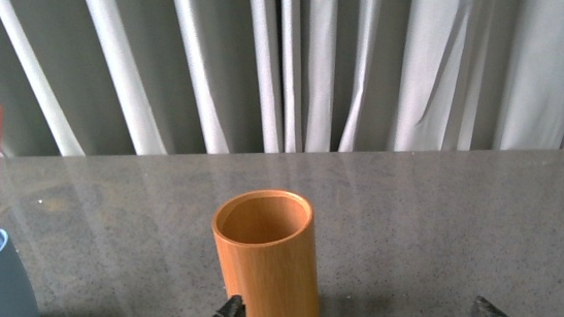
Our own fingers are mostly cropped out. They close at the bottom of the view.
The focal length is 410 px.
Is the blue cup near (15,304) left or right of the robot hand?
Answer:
Left.
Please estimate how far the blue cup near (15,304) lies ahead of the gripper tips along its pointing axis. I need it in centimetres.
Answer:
Approx. 20 cm.
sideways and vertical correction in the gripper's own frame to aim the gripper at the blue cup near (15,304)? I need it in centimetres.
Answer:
Left by 28 cm, down by 18 cm.
